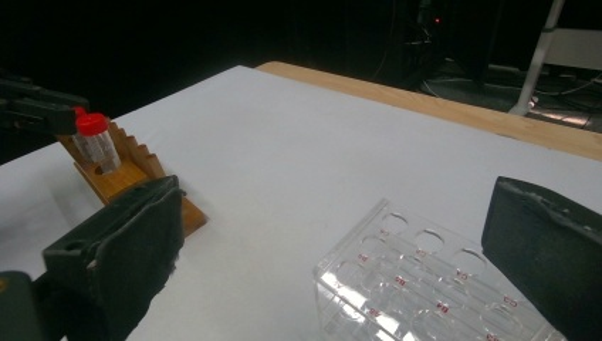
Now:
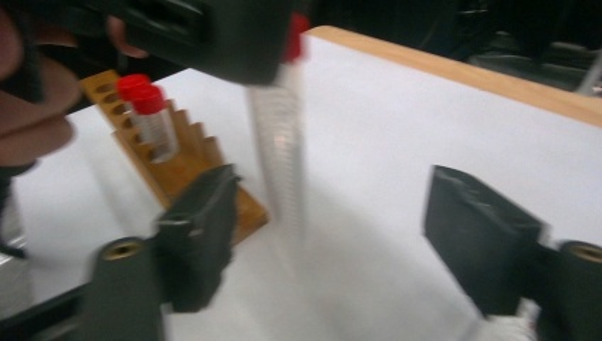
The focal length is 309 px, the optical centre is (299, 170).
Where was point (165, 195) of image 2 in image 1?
[107, 197]
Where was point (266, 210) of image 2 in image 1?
[204, 213]
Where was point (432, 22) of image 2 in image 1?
[382, 53]
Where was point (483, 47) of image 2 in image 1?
[433, 73]
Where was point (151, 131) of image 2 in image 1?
[97, 153]
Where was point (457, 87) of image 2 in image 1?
[375, 105]
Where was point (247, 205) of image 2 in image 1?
[188, 209]
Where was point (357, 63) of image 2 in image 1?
[295, 91]
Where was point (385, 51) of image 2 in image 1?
[322, 80]
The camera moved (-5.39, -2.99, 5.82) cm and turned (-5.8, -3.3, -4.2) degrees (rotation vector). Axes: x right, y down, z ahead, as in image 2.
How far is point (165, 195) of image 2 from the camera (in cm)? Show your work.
Same point in image 1: (107, 197)
Lens distortion: small
Corrected for the turn = (107, 197) rotated by (5.8, 3.3, 4.2) degrees = (131, 152)
Parallax in y = 152 - 195 = -43 px
Pixels from centre = 152 - 170 = -18 px
Depth = (focal length * move down - pixels from centre * move ahead) / parallax = (309 * (-2.99) - (-18) * 5.82) / (-43) = (-923.91 - (-104.76)) / (-43) = -819.15 / (-43) = 19.1 cm
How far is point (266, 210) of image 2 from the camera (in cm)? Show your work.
Same point in image 1: (204, 213)
Lens distortion: small
Corrected for the turn = (204, 213) rotated by (5.8, 3.3, 4.2) degrees = (222, 175)
Parallax in x = 222 - 266 = -44 px
Pixels from centre = 222 - 299 = -77 px
Depth = (focal length * move right - pixels from centre * move ahead) / parallax = (309 * (-5.39) - (-77) * 5.82) / (-44) = (-1665.51 - (-448.14)) / (-44) = -1217.37 / (-44) = 27.7 cm
